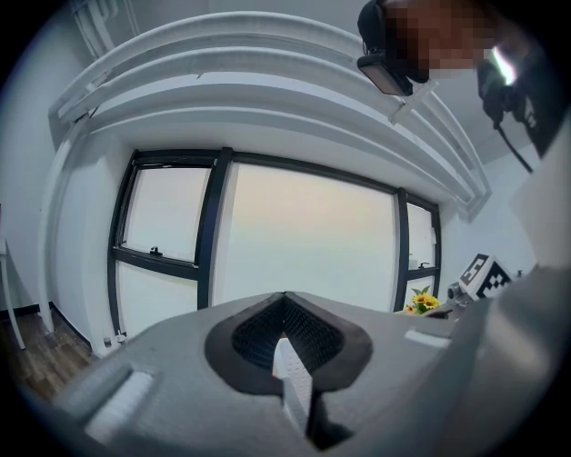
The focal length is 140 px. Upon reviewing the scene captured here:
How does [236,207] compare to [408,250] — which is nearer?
[236,207]

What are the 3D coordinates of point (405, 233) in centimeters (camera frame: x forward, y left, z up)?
(108.7, -117.0, -5.3)

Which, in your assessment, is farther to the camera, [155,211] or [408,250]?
[408,250]

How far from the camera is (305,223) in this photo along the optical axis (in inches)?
39.21

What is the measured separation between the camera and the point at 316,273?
0.965 metres

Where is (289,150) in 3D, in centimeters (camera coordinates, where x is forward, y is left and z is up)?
(87.6, -2.9, 54.3)

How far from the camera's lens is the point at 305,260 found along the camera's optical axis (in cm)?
96.4

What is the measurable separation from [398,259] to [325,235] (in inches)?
32.23

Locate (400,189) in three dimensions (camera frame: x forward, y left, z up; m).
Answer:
(1.129, -1.165, 0.396)

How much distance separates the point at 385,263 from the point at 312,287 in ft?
2.464

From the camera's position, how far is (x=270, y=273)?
36.03 inches

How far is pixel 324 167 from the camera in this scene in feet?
3.340

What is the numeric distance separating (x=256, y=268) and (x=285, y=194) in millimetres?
568

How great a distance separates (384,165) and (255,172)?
3.253ft

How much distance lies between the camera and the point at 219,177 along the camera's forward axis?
0.833 m

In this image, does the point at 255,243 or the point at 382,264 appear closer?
the point at 255,243

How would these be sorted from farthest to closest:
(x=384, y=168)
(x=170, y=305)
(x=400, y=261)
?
(x=400, y=261) → (x=384, y=168) → (x=170, y=305)

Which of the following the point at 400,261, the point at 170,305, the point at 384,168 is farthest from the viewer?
the point at 400,261

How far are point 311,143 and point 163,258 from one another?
125.5cm

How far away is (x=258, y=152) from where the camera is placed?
91.8cm

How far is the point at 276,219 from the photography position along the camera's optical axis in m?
0.965

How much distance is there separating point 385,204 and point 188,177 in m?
1.728

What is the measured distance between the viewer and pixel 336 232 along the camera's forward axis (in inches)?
40.54
